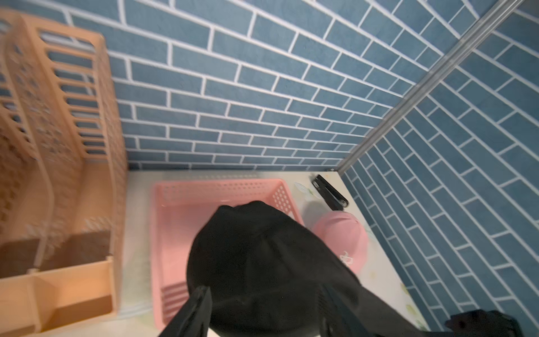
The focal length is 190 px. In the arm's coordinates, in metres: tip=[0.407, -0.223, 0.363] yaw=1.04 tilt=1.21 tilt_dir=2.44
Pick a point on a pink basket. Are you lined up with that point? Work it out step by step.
Pink basket: pixel (186, 202)
Where the gripper would land, going straight down: (183, 333)
Offset right in the picture ≈ -0.058 m
Offset up in the picture ≈ 0.245 m
Picture right, in the arm's axes = (cos(yaw), sin(yaw)) = (cos(1.04), sin(1.04)) = (0.506, 0.862)
Picture up, in the arm's axes = (-sin(yaw), cos(yaw)) = (-0.862, 0.506)
Move = offset right * picture right + offset up * picture up = -0.058 * (0.506, 0.862) + 0.245 * (-0.862, 0.506) = (-0.241, 0.074) m
Target = tip + move = (0.407, -0.223) + (-0.241, 0.074) = (0.166, -0.149) m
Length of the move = sqrt((-0.241)^2 + 0.074^2) = 0.252 m
Lined up (within 0.02 m)? 0.252 >= 0.02, so no
